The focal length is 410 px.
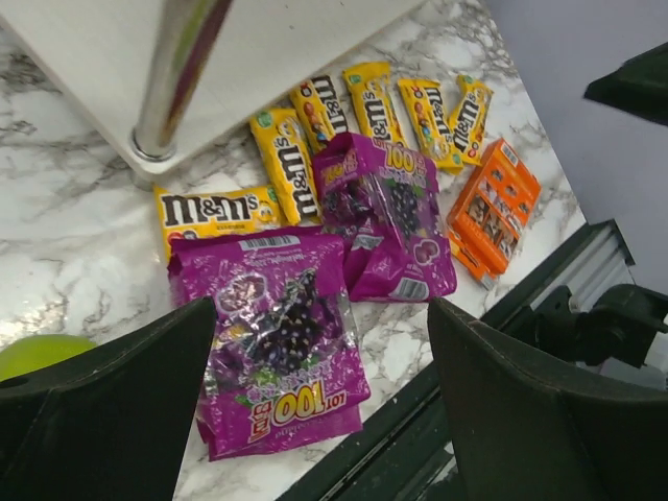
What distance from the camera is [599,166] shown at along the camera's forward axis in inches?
27.20

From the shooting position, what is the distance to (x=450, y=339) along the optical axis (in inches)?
4.78

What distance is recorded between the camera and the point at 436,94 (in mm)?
515

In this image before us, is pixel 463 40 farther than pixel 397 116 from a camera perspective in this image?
Yes

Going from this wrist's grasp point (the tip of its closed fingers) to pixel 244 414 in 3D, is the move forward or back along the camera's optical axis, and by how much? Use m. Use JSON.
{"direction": "forward", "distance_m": 0.128}

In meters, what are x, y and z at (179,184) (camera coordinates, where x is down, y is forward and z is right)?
(-0.062, 0.352, -0.136)

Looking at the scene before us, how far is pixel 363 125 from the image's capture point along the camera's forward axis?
1.506ft

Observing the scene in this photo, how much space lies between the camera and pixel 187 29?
17.6cm

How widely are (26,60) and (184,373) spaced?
1.081 ft

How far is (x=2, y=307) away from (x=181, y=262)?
4.93 inches

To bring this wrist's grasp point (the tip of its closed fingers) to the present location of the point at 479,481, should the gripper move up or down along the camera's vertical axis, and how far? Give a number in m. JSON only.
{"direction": "down", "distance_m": 0.036}

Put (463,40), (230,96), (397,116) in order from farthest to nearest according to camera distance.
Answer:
1. (463,40)
2. (397,116)
3. (230,96)

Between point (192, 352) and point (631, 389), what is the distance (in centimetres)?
11.2

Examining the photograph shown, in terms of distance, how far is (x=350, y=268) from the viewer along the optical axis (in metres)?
0.36

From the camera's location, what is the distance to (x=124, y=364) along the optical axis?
0.09 m

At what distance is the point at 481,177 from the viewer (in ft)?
1.74

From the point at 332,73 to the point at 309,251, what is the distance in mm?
250

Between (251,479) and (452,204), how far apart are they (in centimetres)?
38.4

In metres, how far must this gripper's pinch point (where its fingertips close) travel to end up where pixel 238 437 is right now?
0.18

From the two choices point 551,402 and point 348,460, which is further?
point 348,460

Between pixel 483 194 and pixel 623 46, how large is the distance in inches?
13.36

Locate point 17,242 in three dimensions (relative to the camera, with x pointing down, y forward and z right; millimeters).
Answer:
(-9, 286, -226)

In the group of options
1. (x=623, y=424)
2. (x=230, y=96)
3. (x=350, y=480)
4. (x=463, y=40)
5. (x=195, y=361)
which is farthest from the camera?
(x=463, y=40)

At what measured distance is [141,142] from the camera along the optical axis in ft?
0.88

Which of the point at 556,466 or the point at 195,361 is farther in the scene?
the point at 195,361

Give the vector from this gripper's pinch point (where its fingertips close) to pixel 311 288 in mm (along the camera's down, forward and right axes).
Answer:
(7, 167, -13)

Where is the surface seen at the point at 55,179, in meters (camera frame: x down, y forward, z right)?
(-0.058, 0.306, -0.212)
